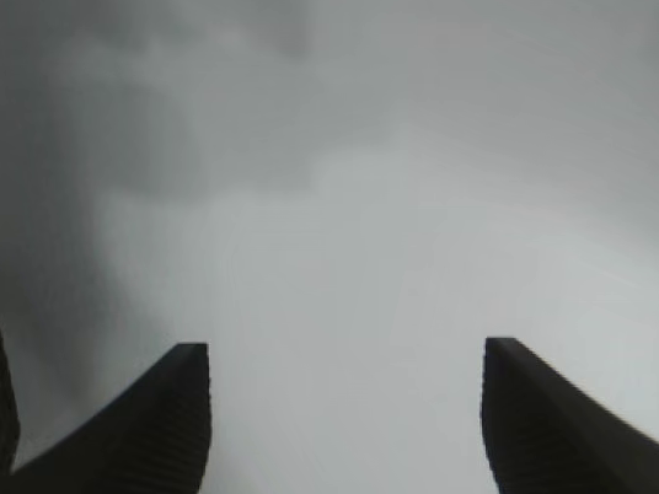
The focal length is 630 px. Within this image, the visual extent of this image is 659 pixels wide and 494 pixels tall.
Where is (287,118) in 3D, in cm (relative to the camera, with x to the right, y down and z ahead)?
(-1.9, -5.7, 27.8)

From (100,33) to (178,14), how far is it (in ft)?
0.120

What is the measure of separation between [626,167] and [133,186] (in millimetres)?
218

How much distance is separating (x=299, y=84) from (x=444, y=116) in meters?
0.065

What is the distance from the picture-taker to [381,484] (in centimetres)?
31.2

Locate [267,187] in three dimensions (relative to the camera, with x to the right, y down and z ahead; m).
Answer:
(-0.028, -0.027, 0.286)

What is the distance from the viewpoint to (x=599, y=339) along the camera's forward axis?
0.286 metres

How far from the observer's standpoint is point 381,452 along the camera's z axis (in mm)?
308

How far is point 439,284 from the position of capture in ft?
0.945

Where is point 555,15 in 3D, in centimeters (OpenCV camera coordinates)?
(9.3, -9.6, 26.0)

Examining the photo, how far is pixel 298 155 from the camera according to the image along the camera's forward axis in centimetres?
28.1

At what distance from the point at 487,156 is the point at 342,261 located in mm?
80

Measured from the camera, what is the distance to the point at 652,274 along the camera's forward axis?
278 millimetres

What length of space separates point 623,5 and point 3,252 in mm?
297

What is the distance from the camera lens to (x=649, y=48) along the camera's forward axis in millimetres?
259

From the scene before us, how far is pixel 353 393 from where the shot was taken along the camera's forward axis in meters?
0.303

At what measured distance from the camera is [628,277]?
11.00 inches

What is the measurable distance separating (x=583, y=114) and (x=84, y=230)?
0.754 ft
